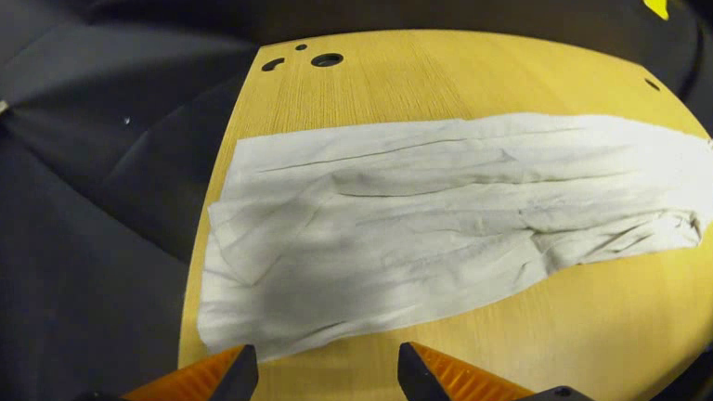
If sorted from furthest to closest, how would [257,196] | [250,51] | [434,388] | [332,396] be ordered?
1. [250,51]
2. [257,196]
3. [332,396]
4. [434,388]

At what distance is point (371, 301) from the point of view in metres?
0.202

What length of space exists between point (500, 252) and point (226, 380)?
0.699ft

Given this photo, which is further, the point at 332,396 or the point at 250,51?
the point at 250,51

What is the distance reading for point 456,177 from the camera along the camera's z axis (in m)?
0.264

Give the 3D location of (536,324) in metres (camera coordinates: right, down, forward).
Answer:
(0.140, 0.102, 0.177)

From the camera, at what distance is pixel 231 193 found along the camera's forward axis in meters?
0.276

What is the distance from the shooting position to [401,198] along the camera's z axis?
0.256m

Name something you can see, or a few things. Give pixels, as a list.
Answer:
- wooden table (567, 342)

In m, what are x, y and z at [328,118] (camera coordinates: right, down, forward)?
(-0.031, -0.109, 0.334)

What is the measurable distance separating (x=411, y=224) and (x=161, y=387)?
0.699 feet

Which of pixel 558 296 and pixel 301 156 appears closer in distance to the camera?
pixel 558 296

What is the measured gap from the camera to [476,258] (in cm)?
21.6

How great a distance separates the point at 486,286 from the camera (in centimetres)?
20.1

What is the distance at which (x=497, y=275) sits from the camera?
0.674ft

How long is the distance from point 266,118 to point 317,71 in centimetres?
13.2

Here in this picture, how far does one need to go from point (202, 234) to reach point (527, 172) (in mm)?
322

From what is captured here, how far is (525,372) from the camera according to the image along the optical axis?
0.155 metres
